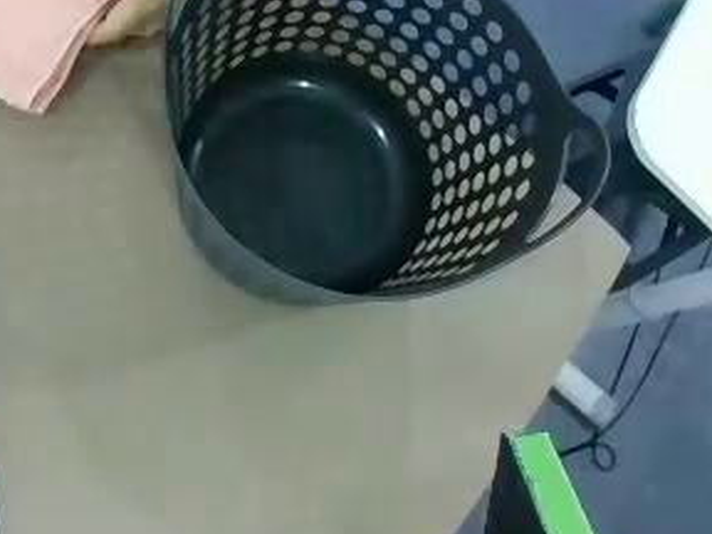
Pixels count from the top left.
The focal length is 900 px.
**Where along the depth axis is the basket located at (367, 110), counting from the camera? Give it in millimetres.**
727

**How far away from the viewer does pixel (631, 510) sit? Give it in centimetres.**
177.1

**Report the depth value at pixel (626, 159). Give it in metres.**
1.458

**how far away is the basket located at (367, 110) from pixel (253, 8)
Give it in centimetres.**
16.1

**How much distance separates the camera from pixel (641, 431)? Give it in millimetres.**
1808

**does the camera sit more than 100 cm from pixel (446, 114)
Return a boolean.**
false

